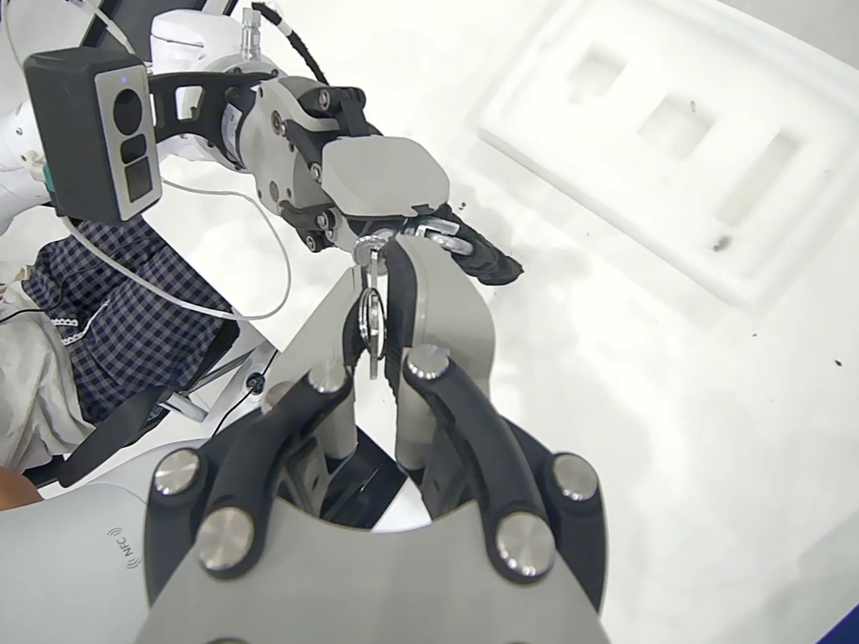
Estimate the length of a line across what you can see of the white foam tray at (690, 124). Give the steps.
Physical span ~ 22.9 cm
Opposite edges: (618, 228), (755, 23)
Apparent span = sqrt((755 - 618)**2 + (228 - 23)**2) = 247 px
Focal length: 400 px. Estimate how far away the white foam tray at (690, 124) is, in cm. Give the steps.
Depth = focal length * physical span / apparent span = 400 * 22.9 / 247 = 37.1 cm
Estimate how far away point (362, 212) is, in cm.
15.7
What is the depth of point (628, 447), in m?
0.39
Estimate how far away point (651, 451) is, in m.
0.38
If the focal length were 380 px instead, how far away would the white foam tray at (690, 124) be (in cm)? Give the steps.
Depth = focal length * physical span / apparent span = 380 * 22.9 / 247 = 35.2 cm
